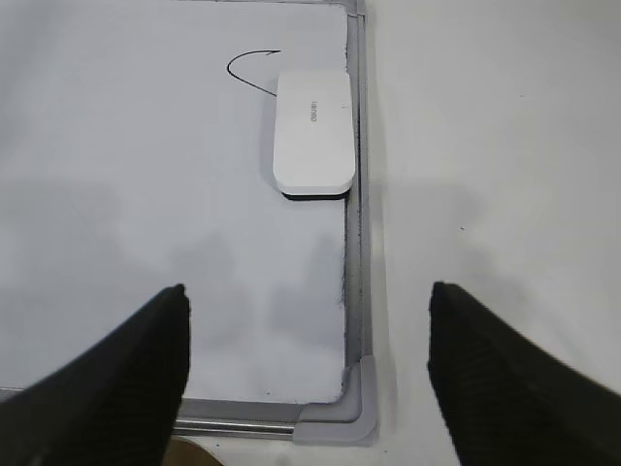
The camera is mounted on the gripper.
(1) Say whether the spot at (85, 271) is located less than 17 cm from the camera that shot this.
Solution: no
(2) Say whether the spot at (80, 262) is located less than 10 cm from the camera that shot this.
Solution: no
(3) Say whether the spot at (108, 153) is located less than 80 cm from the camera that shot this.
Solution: yes
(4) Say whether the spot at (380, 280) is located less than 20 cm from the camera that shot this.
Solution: no
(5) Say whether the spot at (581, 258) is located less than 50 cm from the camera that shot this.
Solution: yes
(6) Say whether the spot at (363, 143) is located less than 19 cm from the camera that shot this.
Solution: no
